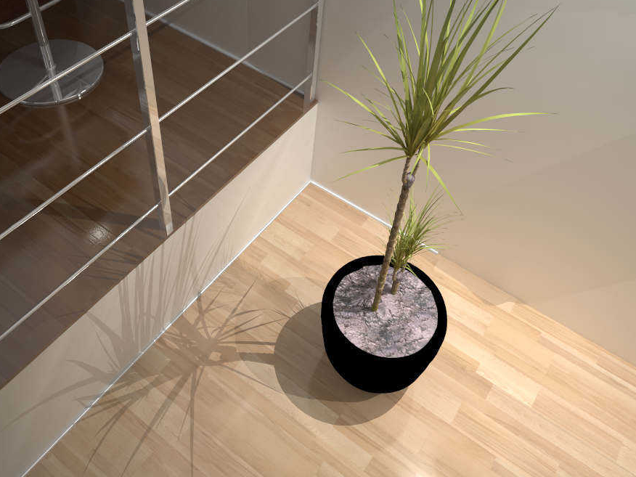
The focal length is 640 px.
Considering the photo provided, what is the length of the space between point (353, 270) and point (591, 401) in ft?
2.96

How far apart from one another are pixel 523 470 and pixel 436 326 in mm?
523

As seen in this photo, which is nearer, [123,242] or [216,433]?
[123,242]

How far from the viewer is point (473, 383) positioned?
2218mm

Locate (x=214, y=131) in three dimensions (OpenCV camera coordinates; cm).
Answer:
(-36, -37, 219)

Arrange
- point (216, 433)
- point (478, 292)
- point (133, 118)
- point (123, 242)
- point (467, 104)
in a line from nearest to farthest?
point (467, 104) → point (123, 242) → point (216, 433) → point (133, 118) → point (478, 292)

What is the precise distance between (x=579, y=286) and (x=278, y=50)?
133cm

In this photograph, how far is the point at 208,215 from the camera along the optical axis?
6.80ft

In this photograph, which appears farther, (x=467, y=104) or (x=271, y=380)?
(x=271, y=380)

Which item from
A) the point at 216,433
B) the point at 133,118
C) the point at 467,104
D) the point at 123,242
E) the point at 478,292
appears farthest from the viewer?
the point at 478,292

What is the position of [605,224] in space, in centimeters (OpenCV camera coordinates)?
(87, -4, 196)

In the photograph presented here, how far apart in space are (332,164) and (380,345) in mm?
873

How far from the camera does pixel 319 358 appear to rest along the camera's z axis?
2226mm

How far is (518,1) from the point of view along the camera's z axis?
162 cm

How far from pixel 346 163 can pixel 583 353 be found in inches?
42.0

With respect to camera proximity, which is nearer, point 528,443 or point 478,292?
point 528,443

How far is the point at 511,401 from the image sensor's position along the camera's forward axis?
2194mm

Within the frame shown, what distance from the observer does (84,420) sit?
2044 mm

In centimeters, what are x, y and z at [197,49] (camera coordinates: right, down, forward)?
(-48, -75, 246)

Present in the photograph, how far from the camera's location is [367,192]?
2.53 m

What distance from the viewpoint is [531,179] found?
6.59 feet

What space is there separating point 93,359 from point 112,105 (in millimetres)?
880

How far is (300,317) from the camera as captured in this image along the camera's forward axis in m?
2.31
